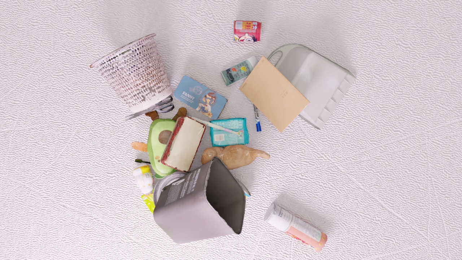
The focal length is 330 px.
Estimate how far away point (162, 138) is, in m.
1.07
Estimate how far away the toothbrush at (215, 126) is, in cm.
109.5
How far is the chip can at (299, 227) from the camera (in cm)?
114.0
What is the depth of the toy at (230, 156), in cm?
109.7
